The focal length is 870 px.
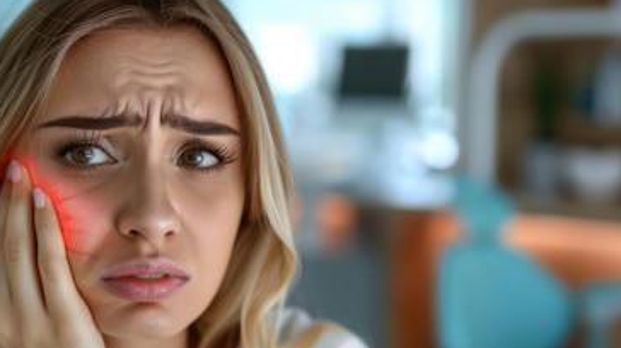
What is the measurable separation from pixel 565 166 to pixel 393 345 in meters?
0.91

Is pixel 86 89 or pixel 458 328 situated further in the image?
pixel 458 328

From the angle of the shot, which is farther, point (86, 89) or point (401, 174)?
point (401, 174)

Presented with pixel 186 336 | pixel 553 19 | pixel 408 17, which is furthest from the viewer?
pixel 408 17

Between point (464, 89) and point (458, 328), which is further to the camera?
point (464, 89)

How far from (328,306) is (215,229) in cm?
256

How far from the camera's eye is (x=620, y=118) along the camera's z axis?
319 centimetres

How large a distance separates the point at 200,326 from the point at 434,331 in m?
2.41

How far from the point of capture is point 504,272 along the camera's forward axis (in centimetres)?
219

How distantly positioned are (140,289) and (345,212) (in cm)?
247

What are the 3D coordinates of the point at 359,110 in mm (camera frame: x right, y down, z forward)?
(204, -268, 3642)

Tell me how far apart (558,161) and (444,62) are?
5.91 ft

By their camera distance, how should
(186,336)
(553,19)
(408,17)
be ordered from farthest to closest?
(408,17) → (553,19) → (186,336)

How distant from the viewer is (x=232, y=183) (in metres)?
0.87

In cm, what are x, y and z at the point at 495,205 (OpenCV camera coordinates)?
(47, 8, 219)

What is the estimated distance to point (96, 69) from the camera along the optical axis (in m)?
0.81

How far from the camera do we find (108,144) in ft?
2.66

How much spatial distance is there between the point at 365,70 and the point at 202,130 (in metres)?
2.94

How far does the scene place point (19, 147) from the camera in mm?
818

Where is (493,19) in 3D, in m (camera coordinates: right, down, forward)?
(0.75, -0.63, 3.51)

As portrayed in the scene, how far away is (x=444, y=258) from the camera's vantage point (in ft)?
7.07

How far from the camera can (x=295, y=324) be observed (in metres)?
1.08

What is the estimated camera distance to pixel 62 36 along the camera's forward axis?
81 cm
